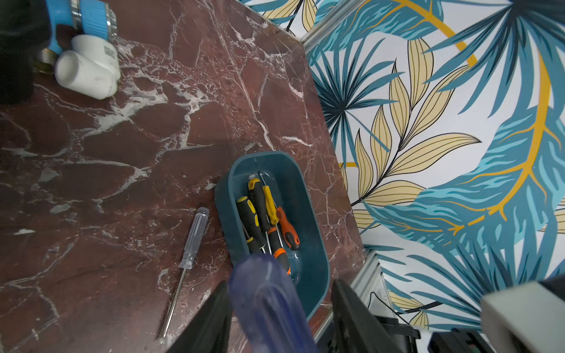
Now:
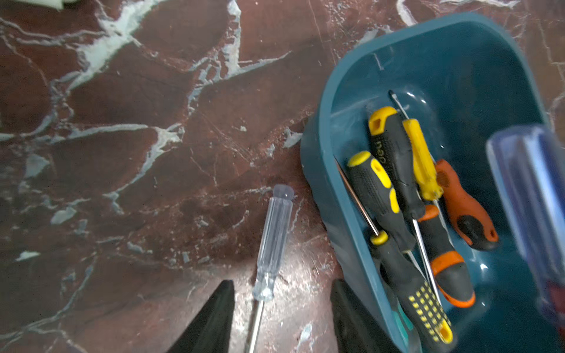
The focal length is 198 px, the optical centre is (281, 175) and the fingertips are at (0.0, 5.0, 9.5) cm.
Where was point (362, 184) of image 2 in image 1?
[243, 211]
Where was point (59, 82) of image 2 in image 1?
[78, 131]
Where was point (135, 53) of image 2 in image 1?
[129, 126]
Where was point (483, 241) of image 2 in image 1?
[294, 245]
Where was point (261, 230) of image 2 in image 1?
[188, 231]
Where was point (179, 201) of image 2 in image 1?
[140, 209]
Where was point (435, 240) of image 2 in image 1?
[274, 242]
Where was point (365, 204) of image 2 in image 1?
[243, 221]
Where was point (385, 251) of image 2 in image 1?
[251, 246]
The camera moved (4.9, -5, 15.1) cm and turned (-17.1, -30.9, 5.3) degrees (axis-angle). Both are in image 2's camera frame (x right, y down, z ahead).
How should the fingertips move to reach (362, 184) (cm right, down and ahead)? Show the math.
Match in image 1: (243, 211)
Lens distortion: small, but non-square pixels can throw off triangulation
Estimated depth ≈ 15.0 cm
Right of the camera = (x - centre x) × depth / focal length = (362 - 281) × 15.0 / 198 = 6.1 cm
Down from the camera = (y - centre y) × depth / focal length = (184 - 175) × 15.0 / 198 = 0.7 cm
Offset = (right, down, depth) - fingertips = (6.1, 0.7, 15.0) - (0.0, 5.0, 9.5) = (6.1, -4.3, 5.5) cm
Between the fingers? no
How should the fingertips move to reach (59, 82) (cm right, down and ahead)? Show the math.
Match in image 1: (78, 131)
Lens distortion: small
Without the rotation = (78, 131) rotated by (17.1, 30.9, -5.3) degrees = (216, 97)
Shift in x = 216 - 59 = 157 px
Pixels from centre = 216 - 281 = -65 px
Depth = (focal length × move right - pixels from centre × move ahead) / shift = (198 × 4.9 - (-65) × 15.1) / 157 = (970.2 - (-981.5)) / 157 = 1951.7 / 157 = 12.4 cm
Right of the camera ≈ -14.0 cm
Down from the camera ≈ -5.5 cm
Offset = (right, down, depth) - fingertips = (-14.0, -5.5, 12.4) - (0.0, 5.0, 9.5) = (-14.0, -10.5, 2.9) cm
Between the fingers? no
